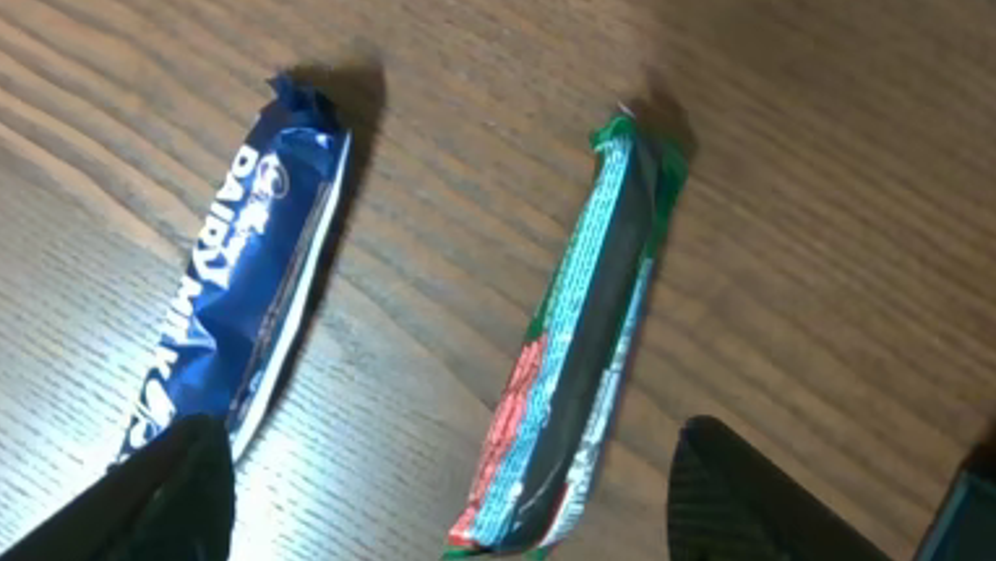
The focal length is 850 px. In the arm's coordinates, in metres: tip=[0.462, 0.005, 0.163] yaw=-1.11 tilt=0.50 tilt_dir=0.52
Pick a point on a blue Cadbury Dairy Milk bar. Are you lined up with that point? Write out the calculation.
Blue Cadbury Dairy Milk bar: at (233, 317)
Where the gripper would land: (458, 289)
Offset right in the picture: about -0.065 m
Offset up in the picture: about -0.007 m
Picture right, in the arm's axes = (cos(yaw), sin(yaw)) = (cos(-1.11), sin(-1.11)) = (0.445, -0.896)
Picture up, in the arm's axes = (-sin(yaw), cos(yaw)) = (0.896, 0.445)
Move = offset right * picture right + offset up * picture up = -0.065 * (0.445, -0.896) + (-0.007) * (0.896, 0.445) = (-0.035, 0.055) m
Goal = tip + move = (0.462, 0.005) + (-0.035, 0.055) = (0.427, 0.060) m
Distance to move = sqrt((-0.035)^2 + 0.055^2) = 0.065 m
Lined up (within 0.02 m)? 0.065 >= 0.02, so no
